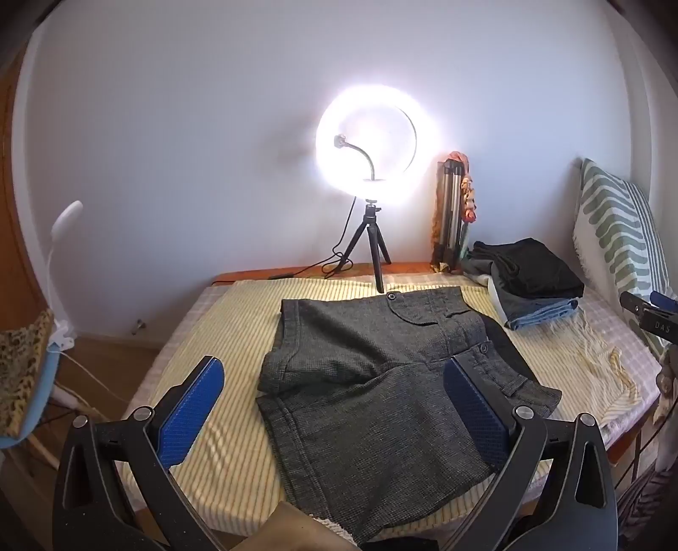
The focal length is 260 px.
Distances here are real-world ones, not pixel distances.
Input: Measure the straight-line distance from the point at x=385, y=182 to the point at x=162, y=272.
Output: 29.8 in.
Input: Measure the straight-line distance from the point at x=198, y=310 to the point at x=318, y=410.
Output: 16.1 in.
Input: Measure the straight-line distance from the point at x=434, y=291 to the point at x=510, y=344.
Output: 7.8 in.
Input: Would you say the point at x=385, y=182 lies more than 9 in from where the camera is? Return a boolean.
Output: True
Input: Work out which of the point at x=434, y=291 and the point at x=162, y=272 is closer to the camera.
Output: The point at x=434, y=291.
Input: Is the gap between the camera and the point at x=198, y=310 smaller than 39 in? Return a boolean.
Output: True
Input: Give me the range from the camera to the point at x=299, y=247.
Output: 28.0 in.
